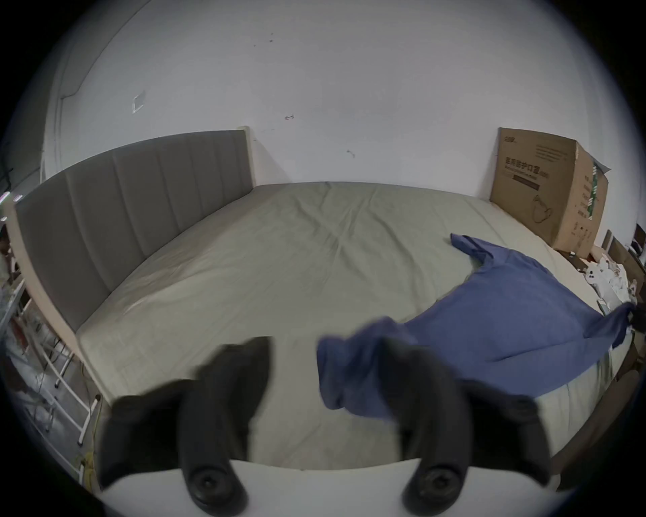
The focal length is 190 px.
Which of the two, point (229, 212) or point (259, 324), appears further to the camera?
point (229, 212)

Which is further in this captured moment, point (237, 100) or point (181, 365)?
point (237, 100)

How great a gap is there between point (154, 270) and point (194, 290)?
20.6 centimetres

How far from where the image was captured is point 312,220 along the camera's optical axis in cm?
54.8

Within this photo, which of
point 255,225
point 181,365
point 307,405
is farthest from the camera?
point 255,225

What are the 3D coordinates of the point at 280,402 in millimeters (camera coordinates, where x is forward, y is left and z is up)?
(160, 45, -148)

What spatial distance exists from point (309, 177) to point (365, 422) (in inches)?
44.13

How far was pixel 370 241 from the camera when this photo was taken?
1.418 feet

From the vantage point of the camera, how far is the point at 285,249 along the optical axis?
41.7 centimetres

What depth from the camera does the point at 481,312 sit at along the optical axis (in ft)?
0.745

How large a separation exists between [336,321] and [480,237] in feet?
1.723

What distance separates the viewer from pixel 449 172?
2.920 feet

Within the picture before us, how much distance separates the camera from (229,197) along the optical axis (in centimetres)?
83.2

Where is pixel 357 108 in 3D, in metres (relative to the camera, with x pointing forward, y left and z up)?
(0.801, -0.179, 0.797)

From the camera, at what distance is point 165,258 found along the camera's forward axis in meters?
0.414

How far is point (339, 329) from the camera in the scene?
0.785 feet

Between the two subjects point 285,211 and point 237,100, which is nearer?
point 285,211

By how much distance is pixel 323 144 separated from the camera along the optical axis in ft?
3.076

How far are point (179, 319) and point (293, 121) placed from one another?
1076 millimetres

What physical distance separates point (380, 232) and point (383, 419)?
1.336ft

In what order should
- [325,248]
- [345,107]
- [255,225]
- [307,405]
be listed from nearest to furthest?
[307,405] < [325,248] < [255,225] < [345,107]

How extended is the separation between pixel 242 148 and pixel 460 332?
1165mm

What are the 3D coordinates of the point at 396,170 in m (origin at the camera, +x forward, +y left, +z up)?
(0.953, -0.411, 0.499)
